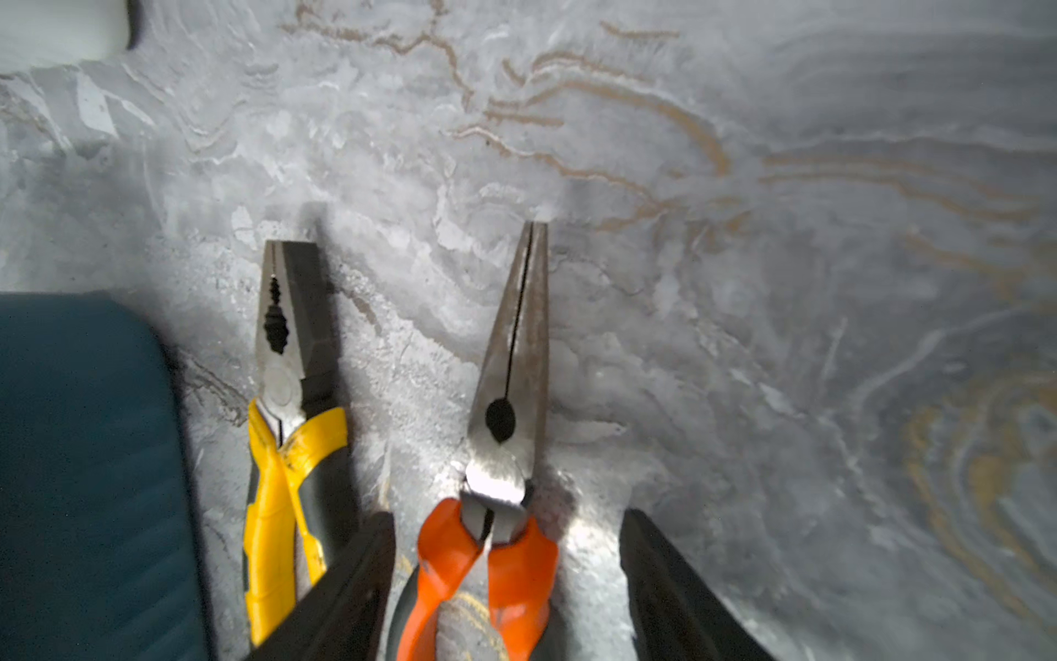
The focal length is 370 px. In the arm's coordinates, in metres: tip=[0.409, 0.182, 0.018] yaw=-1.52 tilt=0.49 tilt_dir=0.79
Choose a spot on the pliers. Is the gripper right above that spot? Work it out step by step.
Pliers: at (303, 492)
Going straight down, the gripper lands at: (514, 534)
Gap right in the picture ≈ -0.070 m
Gap up in the picture ≈ -0.001 m
Picture right, in the arm's axes = (cos(yaw), sin(yaw)) = (cos(-1.52), sin(-1.52)) = (0.051, -0.999)
Picture up, in the arm's axes = (-sin(yaw), cos(yaw)) = (0.999, 0.051)
Move = gap right * picture right + gap up * picture up = -0.070 * (0.051, -0.999) + (-0.001) * (0.999, 0.051) = (-0.005, 0.070) m
Goal = tip + move = (0.409, 0.182) + (-0.005, 0.070) = (0.404, 0.252) m
Length of the move = sqrt((-0.005)^2 + 0.070^2) = 0.070 m
Lined up (within 0.02 m)? 0.070 >= 0.02, so no
